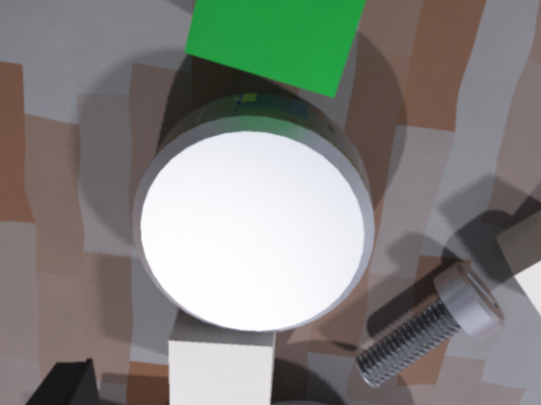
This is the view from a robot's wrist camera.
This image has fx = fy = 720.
Is the can to the gripper's left or to its right?
left
how much distance between gripper fingers and the bolt
Give it in cm. Digits only.
15
For the cube at <219, 373>, what's the left/right correction for the gripper (cm)? Digits only. Count right as positive.
-4
Which of the spot at <343, 78> and the spot at <166, 329> sits nearer to my fingertips?
spot at <343, 78>
